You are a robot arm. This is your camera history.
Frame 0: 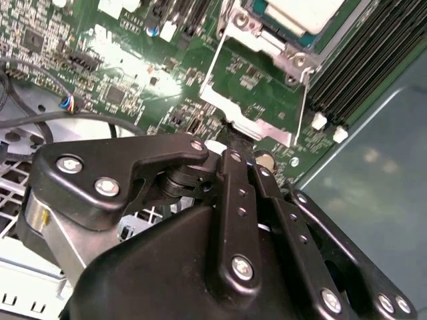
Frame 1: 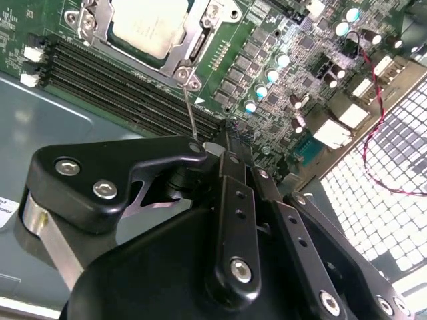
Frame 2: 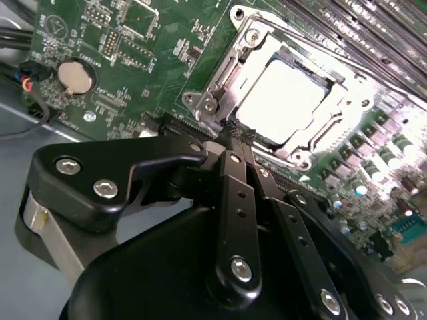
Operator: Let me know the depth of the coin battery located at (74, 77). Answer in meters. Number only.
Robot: 0.158
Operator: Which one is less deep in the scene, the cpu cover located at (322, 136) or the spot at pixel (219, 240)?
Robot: spot at pixel (219, 240)
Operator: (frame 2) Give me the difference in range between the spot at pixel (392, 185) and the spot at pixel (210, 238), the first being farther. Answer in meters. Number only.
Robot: 0.123
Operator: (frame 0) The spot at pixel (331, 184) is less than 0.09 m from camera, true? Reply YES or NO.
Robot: NO
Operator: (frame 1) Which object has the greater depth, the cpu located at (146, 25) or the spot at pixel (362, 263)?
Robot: cpu located at (146, 25)
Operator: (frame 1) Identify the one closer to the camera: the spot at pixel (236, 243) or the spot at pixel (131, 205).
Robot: spot at pixel (236, 243)
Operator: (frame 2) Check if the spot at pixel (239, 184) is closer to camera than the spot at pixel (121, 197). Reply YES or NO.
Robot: NO
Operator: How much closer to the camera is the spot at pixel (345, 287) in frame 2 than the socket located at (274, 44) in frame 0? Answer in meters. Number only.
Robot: 0.079
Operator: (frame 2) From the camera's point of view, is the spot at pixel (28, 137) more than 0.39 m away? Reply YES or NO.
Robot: NO
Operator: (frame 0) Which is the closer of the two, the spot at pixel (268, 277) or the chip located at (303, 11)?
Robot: spot at pixel (268, 277)
